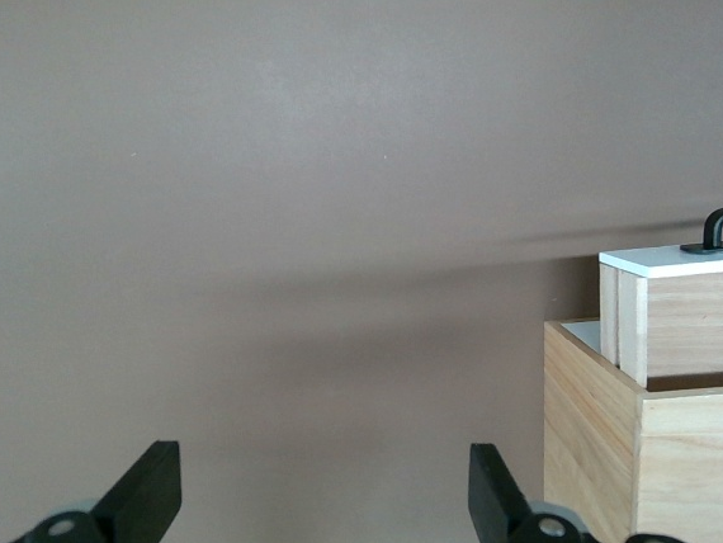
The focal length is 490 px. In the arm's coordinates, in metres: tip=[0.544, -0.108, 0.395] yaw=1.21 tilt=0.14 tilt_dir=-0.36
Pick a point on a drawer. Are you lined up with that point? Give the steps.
Drawer: pixel (696, 315)
Where the gripper would land: (348, 244)
Error right in the image ≈ 0.292 m
Error up in the image ≈ -0.036 m
Image right, in the arm's axes = (cos(yaw), sin(yaw)) = (cos(1.21), sin(1.21)) = (0.353, 0.936)
Image up, in the arm's axes = (-sin(yaw), cos(yaw)) = (-0.936, 0.353)
Move = error right × image right + error up × image up = 0.292 × (0.353, 0.936) + (-0.036) × (-0.936, 0.353) = (0.137, 0.261) m
Target = tip + move = (0.544, -0.108) + (0.137, 0.261) = (0.681, 0.153) m
Distance to move = √(0.137² + 0.261²) = 0.295 m
Lined up (within 0.02 m)? 0.295 ≥ 0.02, so no
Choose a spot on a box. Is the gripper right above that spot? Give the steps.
Box: pixel (696, 466)
Where the gripper would land: (348, 244)
Error right in the image ≈ 0.283 m
Error up in the image ≈ -0.153 m
Image right, in the arm's axes = (cos(yaw), sin(yaw)) = (cos(1.21), sin(1.21)) = (0.353, 0.936)
Image up, in the arm's axes = (-sin(yaw), cos(yaw)) = (-0.936, 0.353)
Move = error right × image right + error up × image up = 0.283 × (0.353, 0.936) + (-0.153) × (-0.936, 0.353) = (0.243, 0.211) m
Target = tip + move = (0.544, -0.108) + (0.243, 0.211) = (0.787, 0.103) m
Distance to move = √(0.243² + 0.211²) = 0.322 m
Lined up (within 0.02 m)? 0.322 ≥ 0.02, so no
